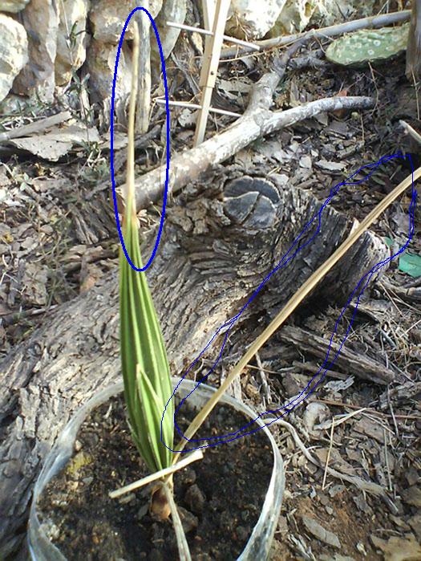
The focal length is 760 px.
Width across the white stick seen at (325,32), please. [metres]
0.02 m
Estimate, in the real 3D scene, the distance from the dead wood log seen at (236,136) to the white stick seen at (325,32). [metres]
0.45 m
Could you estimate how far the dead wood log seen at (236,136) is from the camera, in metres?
1.37 m
